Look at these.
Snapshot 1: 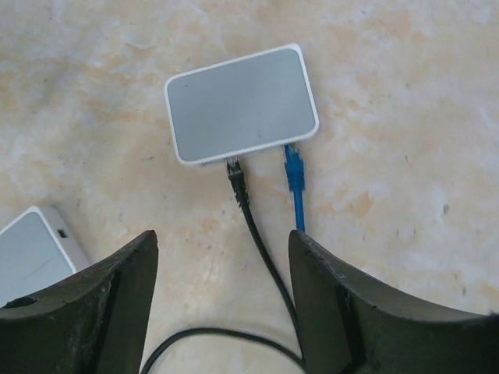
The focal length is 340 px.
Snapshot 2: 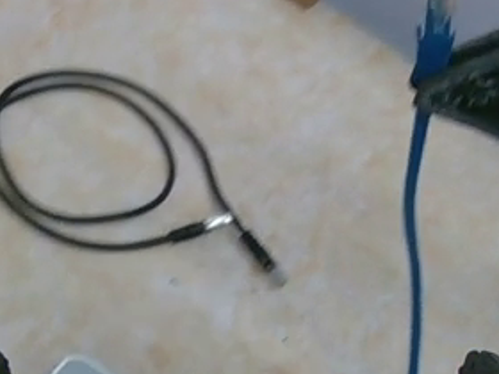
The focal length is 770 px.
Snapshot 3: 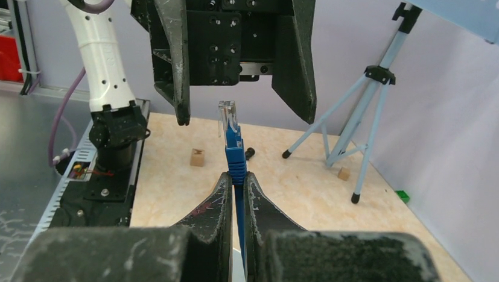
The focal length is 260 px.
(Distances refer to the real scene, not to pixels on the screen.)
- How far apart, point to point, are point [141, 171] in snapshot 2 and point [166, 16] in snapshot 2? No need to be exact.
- 19 cm
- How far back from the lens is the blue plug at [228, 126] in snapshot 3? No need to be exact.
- 13 cm
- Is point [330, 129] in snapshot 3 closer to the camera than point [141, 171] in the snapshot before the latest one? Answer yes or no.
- no
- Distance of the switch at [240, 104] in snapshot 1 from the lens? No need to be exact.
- 24 cm
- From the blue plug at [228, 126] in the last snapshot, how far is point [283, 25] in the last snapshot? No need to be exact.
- 8 cm
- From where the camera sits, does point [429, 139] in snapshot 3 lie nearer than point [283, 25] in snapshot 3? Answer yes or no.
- no
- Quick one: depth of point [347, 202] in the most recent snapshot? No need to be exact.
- 67 cm
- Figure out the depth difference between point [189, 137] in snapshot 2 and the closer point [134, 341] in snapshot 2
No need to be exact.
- 13 cm
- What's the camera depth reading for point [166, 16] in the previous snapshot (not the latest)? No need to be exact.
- 69 cm
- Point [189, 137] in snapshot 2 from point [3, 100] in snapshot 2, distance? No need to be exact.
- 14 cm
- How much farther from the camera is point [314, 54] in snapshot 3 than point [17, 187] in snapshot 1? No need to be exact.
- 54 cm
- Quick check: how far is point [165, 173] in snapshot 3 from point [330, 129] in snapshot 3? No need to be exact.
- 67 cm
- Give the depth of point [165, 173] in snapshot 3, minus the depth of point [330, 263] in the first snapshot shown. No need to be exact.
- 47 cm
